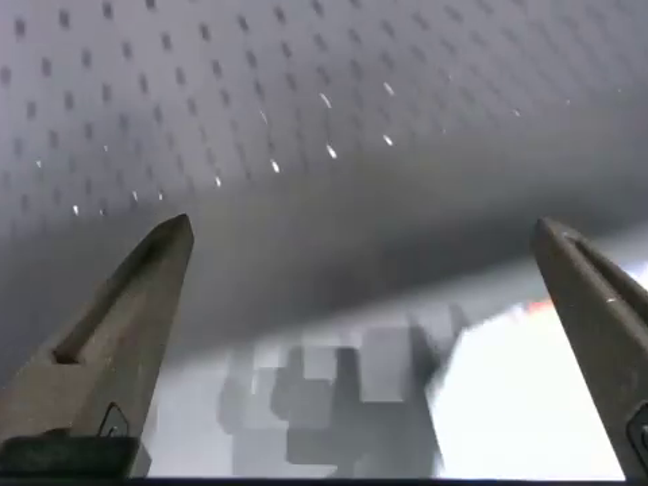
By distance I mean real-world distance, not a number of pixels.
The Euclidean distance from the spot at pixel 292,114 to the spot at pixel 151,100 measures 10 cm.
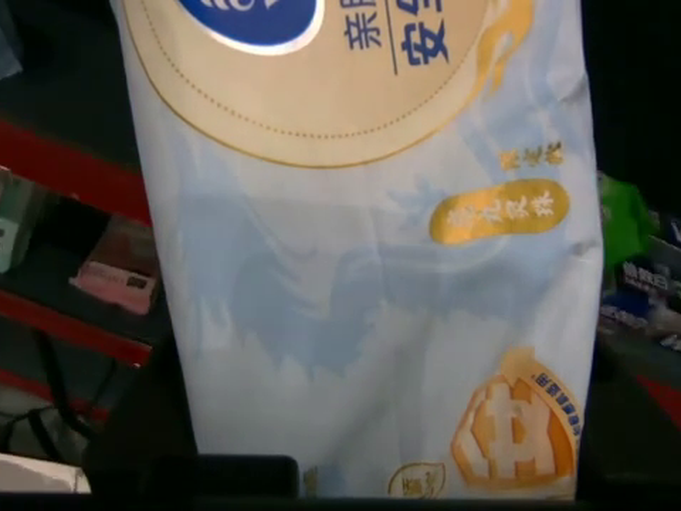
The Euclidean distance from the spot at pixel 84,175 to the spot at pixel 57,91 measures 7 cm.
